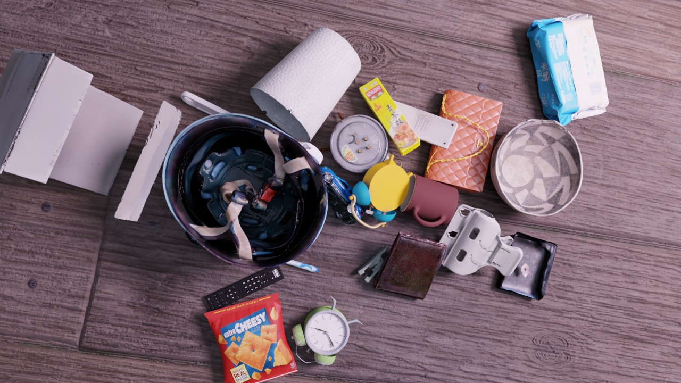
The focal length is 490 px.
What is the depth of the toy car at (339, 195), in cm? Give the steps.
Edges: (323, 166), (355, 222)
Real span across the view: about 11.7 cm
Span in pixels = sqrt((355 - 323)^2 + (222 - 166)^2) = 64 px
Depth = focal length * real span / span in pixels = 490 * 11.7 / 64 = 89.6 cm
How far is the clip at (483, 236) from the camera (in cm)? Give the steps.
Edges: (446, 254), (523, 254)
Real span across the view: about 14.0 cm
Span in pixels = 523 - 446 = 77 px
Depth = focal length * real span / span in pixels = 490 * 14.0 / 77 = 89.1 cm
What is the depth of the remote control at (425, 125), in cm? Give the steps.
Edges: (394, 102), (457, 125)
Real span across the view: about 12.4 cm
Span in pixels = sqrt((457 - 394)^2 + (125 - 102)^2) = 67 px
Depth = focal length * real span / span in pixels = 490 * 12.4 / 67 = 90.7 cm
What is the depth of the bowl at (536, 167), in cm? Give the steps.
Edges: (536, 119), (536, 216)
Real span across the view: about 18.2 cm
Span in pixels = 216 - 119 = 97 px
Depth = focal length * real span / span in pixels = 490 * 18.2 / 97 = 91.9 cm
